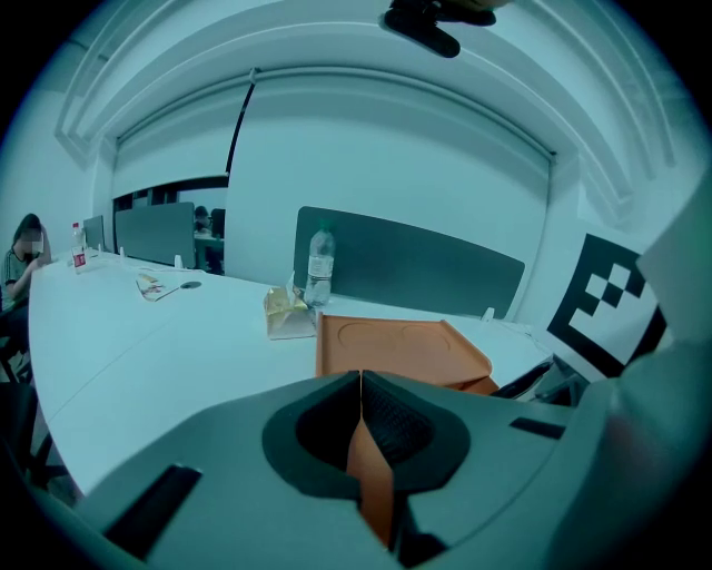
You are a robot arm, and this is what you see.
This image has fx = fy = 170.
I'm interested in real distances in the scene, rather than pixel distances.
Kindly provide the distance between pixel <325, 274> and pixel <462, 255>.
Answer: 42.5 cm
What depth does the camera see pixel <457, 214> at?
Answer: 68.8 cm
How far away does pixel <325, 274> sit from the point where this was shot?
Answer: 42.9 cm
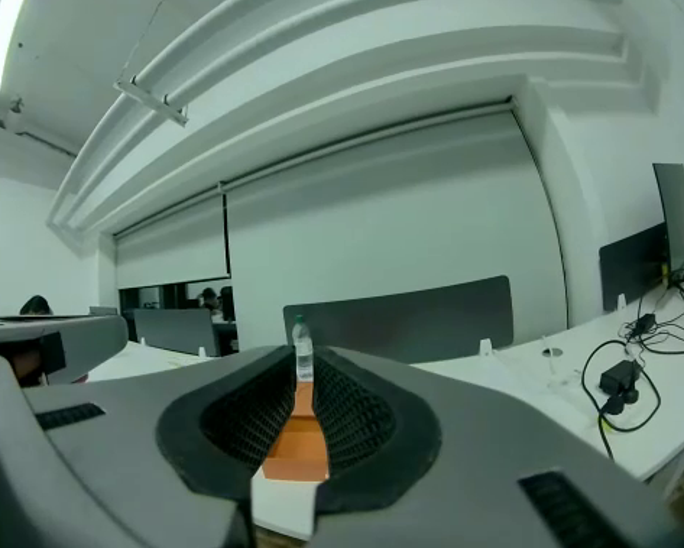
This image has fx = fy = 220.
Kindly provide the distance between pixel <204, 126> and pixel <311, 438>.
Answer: 150.3 cm
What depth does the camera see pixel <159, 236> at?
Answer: 150.3 cm
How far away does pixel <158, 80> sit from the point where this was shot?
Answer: 53.4 cm
